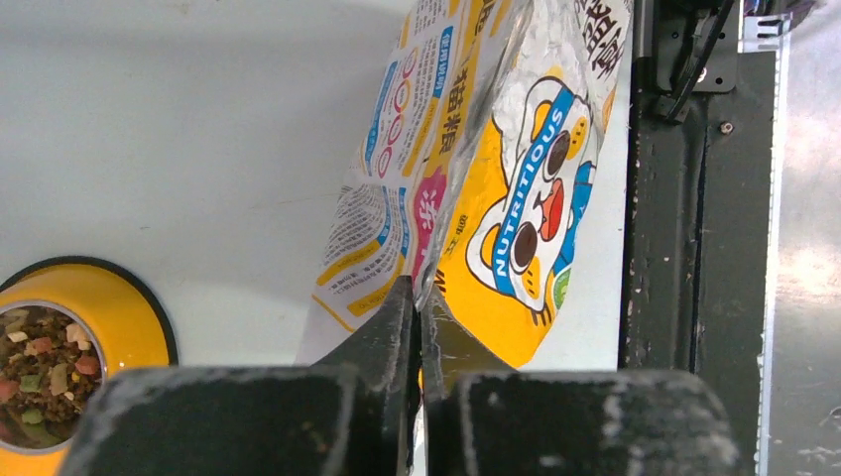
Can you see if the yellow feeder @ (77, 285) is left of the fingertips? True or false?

True.

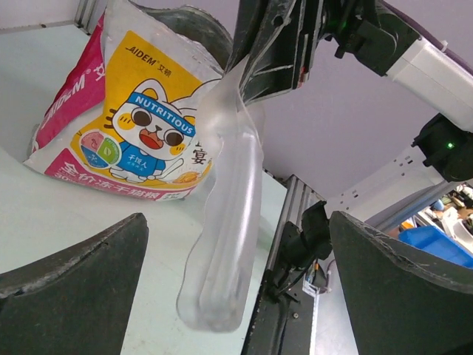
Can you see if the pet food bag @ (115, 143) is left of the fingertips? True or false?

True.

